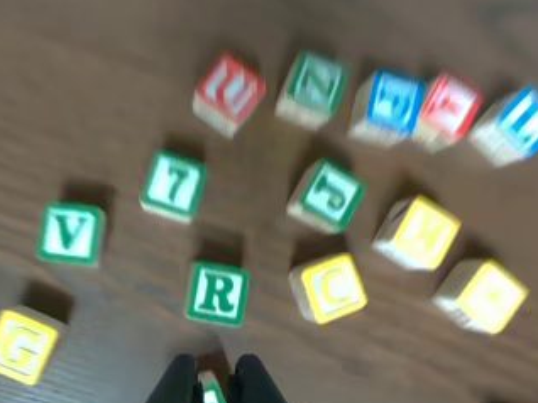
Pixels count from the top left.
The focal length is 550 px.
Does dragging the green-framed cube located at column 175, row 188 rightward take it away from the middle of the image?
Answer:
no
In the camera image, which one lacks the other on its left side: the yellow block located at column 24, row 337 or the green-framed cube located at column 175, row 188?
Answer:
the yellow block
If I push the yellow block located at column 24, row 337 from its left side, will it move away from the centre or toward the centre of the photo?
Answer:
toward the centre
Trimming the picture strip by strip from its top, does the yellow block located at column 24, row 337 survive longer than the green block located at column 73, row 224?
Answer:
yes
